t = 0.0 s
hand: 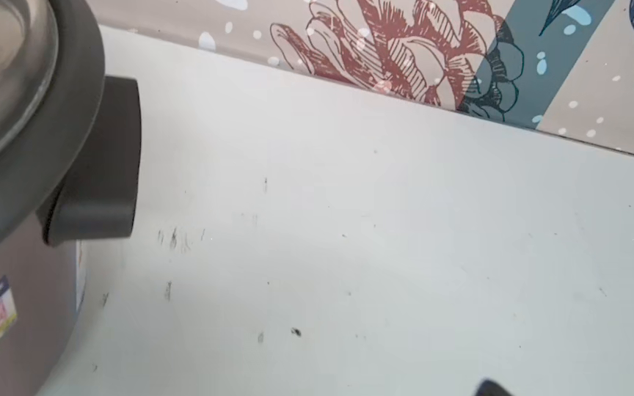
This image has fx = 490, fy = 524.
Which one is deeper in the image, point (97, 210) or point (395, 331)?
point (395, 331)
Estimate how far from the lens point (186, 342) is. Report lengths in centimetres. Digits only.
29.8
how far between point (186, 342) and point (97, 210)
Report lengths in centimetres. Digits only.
14.8
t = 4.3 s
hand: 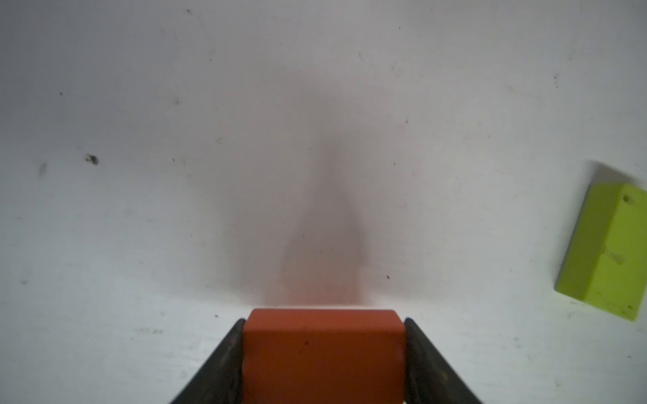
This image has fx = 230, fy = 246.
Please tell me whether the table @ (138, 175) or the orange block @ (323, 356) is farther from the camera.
table
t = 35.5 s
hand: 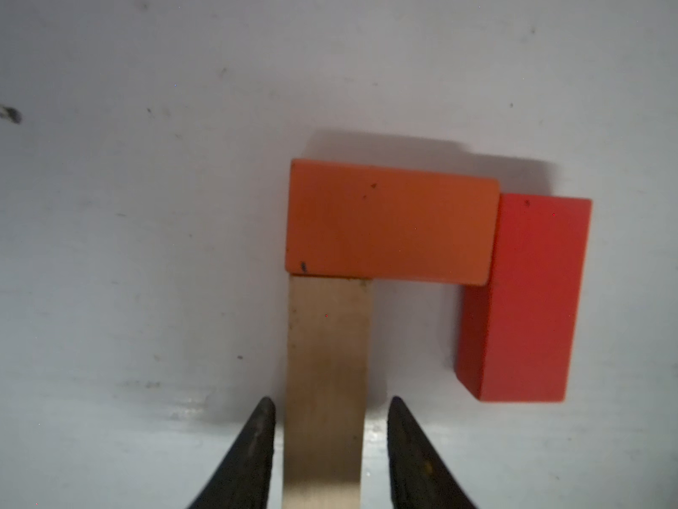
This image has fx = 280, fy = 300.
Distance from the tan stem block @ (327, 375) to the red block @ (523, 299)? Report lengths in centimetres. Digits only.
6.2
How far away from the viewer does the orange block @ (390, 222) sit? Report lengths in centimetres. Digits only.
8.0
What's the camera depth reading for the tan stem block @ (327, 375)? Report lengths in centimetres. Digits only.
8.5
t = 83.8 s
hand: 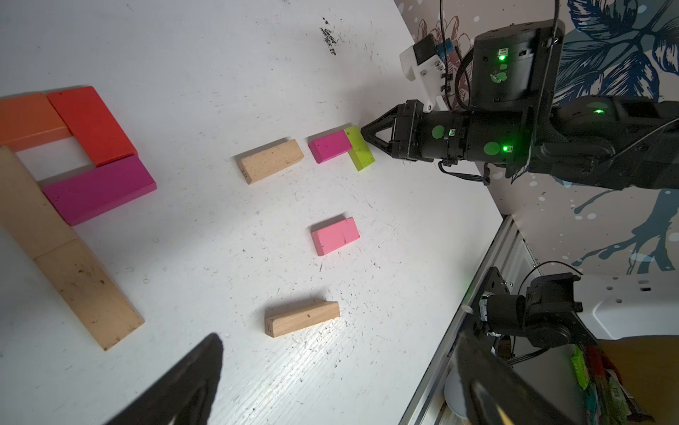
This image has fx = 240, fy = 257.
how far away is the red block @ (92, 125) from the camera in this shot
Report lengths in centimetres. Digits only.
19.2
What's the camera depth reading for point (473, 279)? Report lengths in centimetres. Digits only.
47.9
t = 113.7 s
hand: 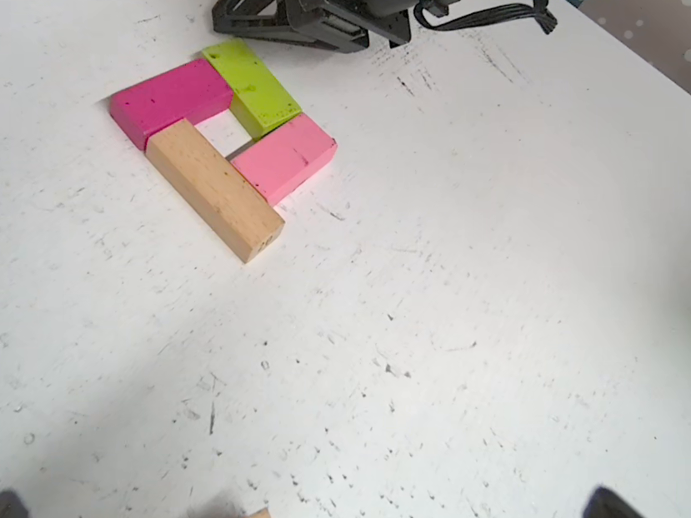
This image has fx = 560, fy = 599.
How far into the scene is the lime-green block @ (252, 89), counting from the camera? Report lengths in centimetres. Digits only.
30.9
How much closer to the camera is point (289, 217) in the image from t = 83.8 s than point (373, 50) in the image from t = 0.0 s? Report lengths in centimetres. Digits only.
24.2
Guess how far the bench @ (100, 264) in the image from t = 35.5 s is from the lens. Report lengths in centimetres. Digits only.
8.7
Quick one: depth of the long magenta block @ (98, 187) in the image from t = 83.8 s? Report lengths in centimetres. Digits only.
18.5
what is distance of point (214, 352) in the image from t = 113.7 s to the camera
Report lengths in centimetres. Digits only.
24.6
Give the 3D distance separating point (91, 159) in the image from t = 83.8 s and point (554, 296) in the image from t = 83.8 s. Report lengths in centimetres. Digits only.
56.4
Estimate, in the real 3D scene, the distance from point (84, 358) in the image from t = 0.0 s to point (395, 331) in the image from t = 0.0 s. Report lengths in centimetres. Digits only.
19.5
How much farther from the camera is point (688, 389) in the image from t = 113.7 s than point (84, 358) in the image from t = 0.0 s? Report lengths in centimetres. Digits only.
7.7
